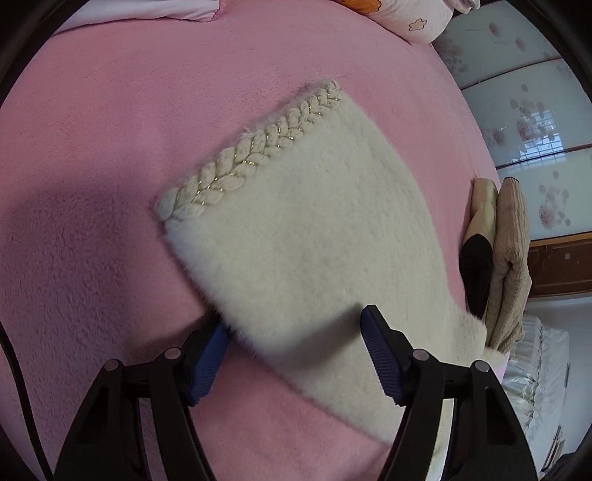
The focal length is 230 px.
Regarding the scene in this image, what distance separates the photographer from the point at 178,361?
0.059 meters

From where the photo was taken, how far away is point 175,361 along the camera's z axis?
0.059m

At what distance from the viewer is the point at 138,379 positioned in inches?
1.93
